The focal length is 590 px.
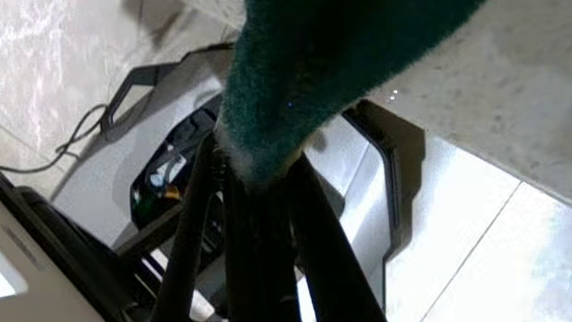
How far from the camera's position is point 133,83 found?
104.1 centimetres

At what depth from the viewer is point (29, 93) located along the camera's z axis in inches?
53.90

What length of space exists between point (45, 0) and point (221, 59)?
23.64 inches

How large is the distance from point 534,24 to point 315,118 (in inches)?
5.42

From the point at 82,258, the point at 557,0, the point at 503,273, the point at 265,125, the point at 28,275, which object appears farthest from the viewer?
the point at 503,273

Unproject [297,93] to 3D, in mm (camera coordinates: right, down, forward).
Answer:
(2, -12, 111)

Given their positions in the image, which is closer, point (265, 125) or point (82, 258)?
point (265, 125)

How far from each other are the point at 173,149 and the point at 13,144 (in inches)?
25.49

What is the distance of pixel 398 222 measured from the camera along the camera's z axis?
3.624 feet

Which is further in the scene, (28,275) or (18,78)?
(18,78)

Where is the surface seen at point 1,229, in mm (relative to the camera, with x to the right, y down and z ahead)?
(-180, 44, 355)

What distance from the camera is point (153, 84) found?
1.020 metres

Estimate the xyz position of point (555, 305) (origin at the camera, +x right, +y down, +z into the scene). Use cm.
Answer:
(47.0, 25.8, 113.4)

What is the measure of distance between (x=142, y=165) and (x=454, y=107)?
83.5 cm

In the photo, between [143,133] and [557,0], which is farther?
[143,133]

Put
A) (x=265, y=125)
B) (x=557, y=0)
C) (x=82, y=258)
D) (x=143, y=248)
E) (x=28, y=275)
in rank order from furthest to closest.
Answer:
1. (x=143, y=248)
2. (x=82, y=258)
3. (x=28, y=275)
4. (x=557, y=0)
5. (x=265, y=125)

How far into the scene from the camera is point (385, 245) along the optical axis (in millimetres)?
1077

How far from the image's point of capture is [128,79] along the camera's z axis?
1.034 metres

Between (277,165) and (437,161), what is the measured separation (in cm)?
106.8

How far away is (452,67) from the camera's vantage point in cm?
23.5

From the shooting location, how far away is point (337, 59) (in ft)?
0.360

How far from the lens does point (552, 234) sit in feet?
3.663
